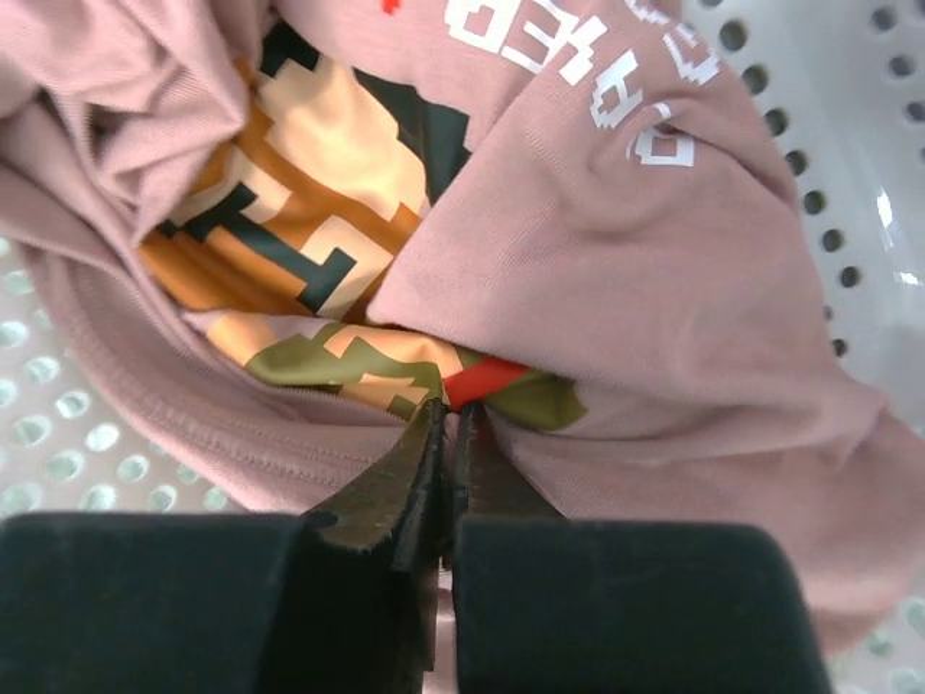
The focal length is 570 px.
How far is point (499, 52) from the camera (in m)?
0.121
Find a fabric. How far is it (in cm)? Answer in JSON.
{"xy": [612, 249], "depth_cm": 12.2}
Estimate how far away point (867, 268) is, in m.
0.147
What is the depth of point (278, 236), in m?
0.148
